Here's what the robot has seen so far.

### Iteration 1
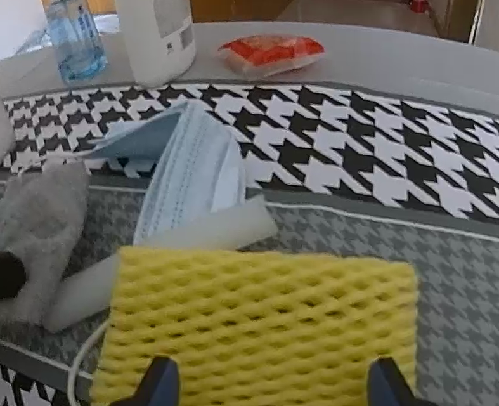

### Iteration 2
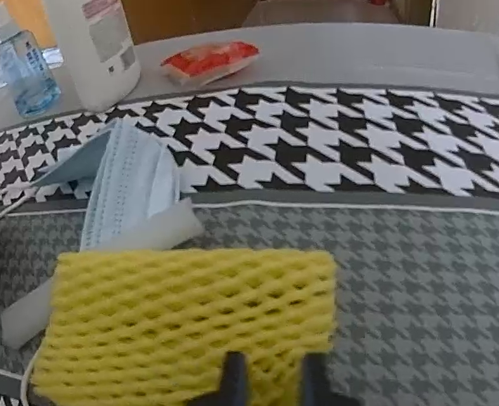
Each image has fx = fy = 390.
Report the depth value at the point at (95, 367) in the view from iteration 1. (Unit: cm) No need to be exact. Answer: 14
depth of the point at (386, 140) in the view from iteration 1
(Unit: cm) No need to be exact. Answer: 22
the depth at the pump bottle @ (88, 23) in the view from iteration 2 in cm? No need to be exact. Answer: 27
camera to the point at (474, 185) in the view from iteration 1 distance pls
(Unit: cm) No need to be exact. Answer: 19
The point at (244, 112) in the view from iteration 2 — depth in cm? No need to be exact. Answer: 27
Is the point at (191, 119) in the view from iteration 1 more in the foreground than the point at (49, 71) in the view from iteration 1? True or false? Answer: true
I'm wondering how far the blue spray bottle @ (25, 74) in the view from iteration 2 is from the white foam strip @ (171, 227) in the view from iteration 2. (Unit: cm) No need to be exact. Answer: 29
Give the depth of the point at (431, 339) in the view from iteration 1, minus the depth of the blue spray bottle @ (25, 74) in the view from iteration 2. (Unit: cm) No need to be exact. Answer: -20
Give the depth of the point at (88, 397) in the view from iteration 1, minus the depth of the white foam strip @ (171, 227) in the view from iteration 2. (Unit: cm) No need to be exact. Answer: -4
